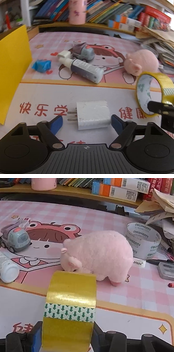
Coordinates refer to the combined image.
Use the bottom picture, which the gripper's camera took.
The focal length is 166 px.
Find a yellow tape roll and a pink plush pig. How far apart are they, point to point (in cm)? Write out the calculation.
Yellow tape roll: at (70, 298), depth ≈ 12.1 cm
Pink plush pig: at (98, 254), depth ≈ 21.2 cm
Gap across the image ≈ 6.4 cm
Depth gap = 21.2 − 12.1 = 9.1 cm
Total distance = √(gap across the image² + depth gap²) = √(6.4² + 9.1²) = 11.1 cm
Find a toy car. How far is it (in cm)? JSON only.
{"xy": [16, 239], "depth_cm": 28.0}
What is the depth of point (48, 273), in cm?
26.5
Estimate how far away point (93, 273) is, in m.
0.23
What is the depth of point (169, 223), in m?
0.30
